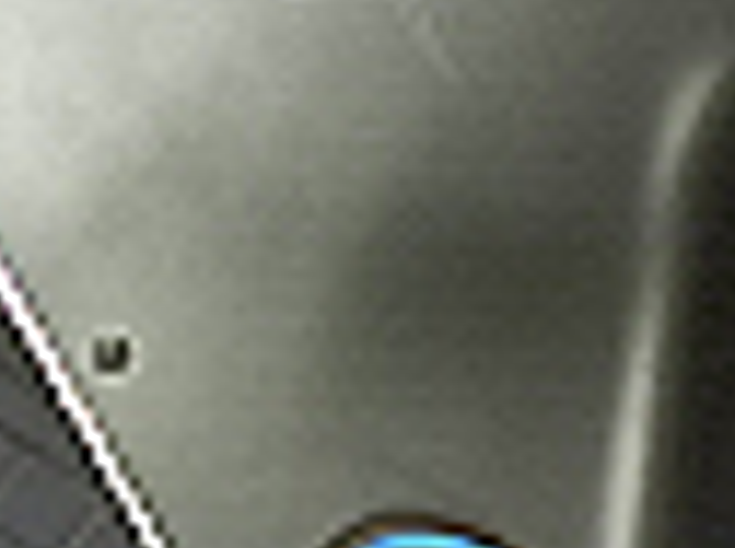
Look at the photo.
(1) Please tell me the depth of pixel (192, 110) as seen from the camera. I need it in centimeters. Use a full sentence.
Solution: The z-distance from the camera to pixel (192, 110) is 27.7 cm.
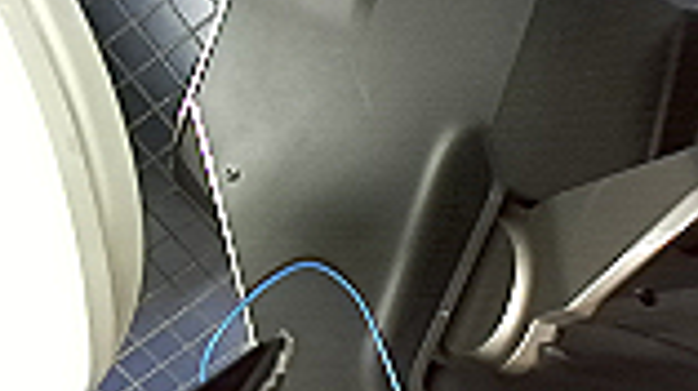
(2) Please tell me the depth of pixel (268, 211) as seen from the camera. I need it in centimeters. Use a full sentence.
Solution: The z-distance from the camera to pixel (268, 211) is 29.7 cm.
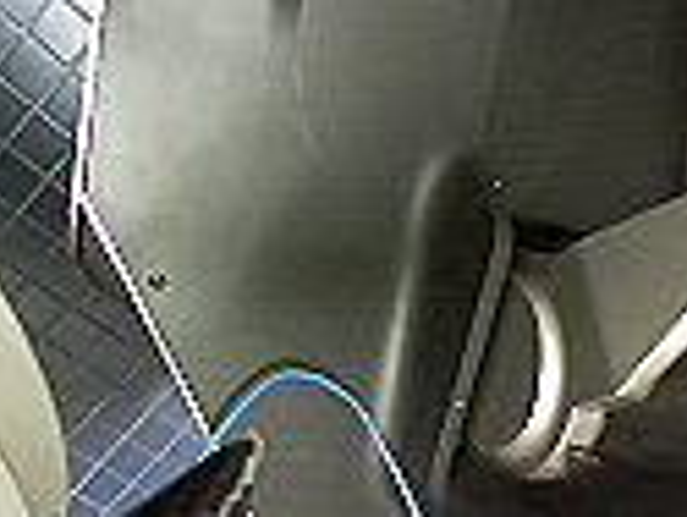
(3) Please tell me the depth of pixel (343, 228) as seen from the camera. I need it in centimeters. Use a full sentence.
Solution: The z-distance from the camera to pixel (343, 228) is 29.3 cm.
